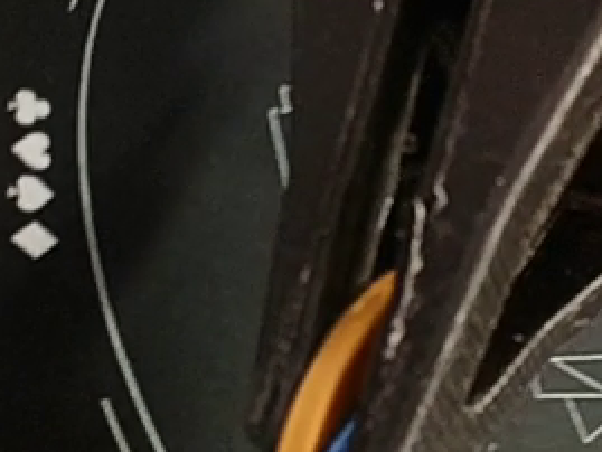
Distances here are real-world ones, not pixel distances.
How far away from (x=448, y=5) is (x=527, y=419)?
143 millimetres

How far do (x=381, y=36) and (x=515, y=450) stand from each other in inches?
5.77

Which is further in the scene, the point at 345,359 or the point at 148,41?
the point at 148,41

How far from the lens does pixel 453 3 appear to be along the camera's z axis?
105 mm

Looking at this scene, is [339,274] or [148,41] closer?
[339,274]

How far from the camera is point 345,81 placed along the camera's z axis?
91 millimetres

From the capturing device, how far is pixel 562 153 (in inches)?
3.09

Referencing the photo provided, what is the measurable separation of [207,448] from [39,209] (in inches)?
2.34

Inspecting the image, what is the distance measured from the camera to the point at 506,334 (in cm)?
9.3

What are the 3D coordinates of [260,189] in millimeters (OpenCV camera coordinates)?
(-10, -9, 187)

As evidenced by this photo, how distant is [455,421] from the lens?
0.266ft

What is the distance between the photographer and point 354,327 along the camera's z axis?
84mm

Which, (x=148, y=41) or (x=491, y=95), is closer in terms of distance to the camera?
(x=491, y=95)

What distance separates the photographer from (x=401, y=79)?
3.70 inches

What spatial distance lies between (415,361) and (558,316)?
33 mm

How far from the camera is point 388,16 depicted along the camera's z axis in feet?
0.30

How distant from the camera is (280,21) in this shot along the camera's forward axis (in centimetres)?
22.6

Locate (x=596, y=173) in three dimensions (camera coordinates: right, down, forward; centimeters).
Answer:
(4.4, -0.8, 10.7)

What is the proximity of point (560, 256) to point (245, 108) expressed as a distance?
111 mm

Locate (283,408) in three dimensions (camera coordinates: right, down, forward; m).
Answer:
(-0.002, 0.021, 0.084)

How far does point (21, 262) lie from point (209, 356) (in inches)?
1.72
